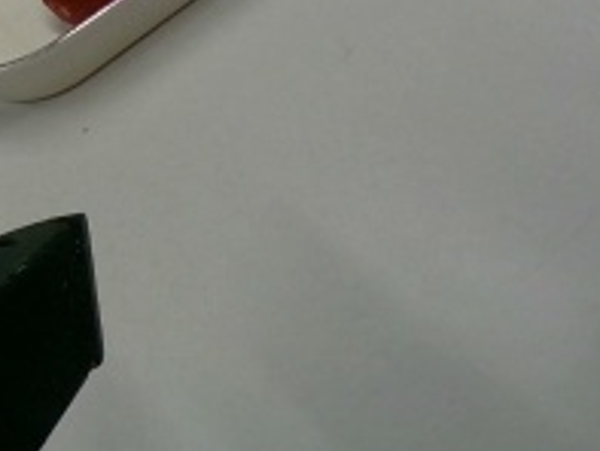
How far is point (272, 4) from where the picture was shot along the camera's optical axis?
0.635 ft

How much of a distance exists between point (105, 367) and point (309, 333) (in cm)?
4.3

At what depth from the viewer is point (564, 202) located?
0.438ft

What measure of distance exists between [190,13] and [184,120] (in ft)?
0.146

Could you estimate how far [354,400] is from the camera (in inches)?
4.85

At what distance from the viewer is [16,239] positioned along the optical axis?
83mm

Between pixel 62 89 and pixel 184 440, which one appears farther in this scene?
pixel 62 89

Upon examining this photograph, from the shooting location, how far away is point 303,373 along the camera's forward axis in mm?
129

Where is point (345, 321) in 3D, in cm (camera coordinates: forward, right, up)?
(13.2, 0.9, -1.9)

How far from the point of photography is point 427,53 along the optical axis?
16.7 cm

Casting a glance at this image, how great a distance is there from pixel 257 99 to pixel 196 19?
0.140 feet

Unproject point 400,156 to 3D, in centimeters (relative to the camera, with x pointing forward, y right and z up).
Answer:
(15.1, 2.3, 1.6)

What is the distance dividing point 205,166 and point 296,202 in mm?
28

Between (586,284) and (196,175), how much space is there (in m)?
0.093

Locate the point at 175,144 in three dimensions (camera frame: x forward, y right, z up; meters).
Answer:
(0.171, -0.032, 0.021)

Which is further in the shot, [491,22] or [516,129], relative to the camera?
[491,22]

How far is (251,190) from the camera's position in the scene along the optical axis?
6.16 inches

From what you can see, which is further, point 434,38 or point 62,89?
point 62,89

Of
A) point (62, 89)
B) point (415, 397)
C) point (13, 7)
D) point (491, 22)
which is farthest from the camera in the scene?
point (13, 7)

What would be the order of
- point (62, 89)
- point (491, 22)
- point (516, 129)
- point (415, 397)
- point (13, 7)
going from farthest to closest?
point (13, 7), point (62, 89), point (491, 22), point (516, 129), point (415, 397)

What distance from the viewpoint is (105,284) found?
6.00 inches

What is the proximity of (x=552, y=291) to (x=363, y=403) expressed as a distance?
4.2 cm

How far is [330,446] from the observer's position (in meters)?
0.120
